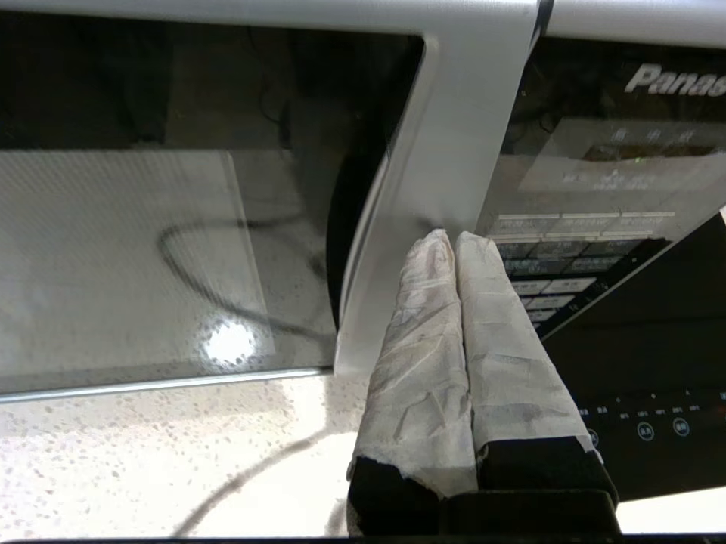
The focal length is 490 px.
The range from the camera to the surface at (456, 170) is 11.4 cm.
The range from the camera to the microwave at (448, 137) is 10.5 cm.
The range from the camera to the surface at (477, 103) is 9.8 cm.
